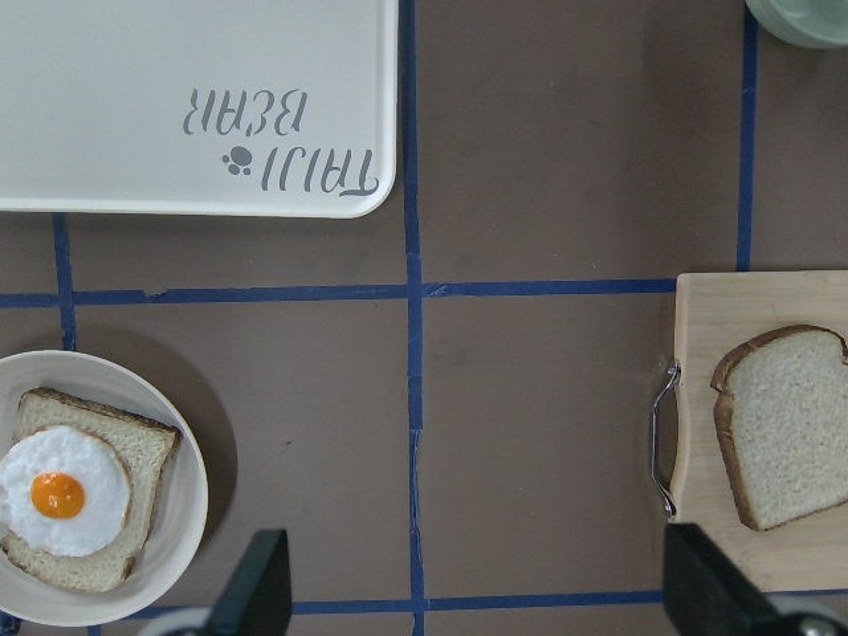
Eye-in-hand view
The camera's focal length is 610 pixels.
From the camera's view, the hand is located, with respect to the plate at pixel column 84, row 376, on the right.
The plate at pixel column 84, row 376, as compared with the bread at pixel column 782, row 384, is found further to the left in the image.
